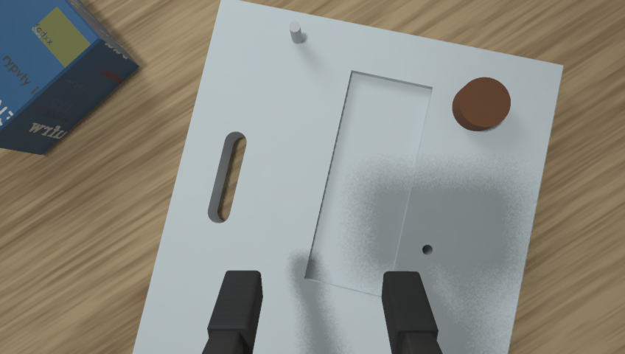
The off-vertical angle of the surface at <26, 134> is 0°.
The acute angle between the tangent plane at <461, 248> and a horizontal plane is 0°.
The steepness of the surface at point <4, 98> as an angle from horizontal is 0°.
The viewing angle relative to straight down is 5°.
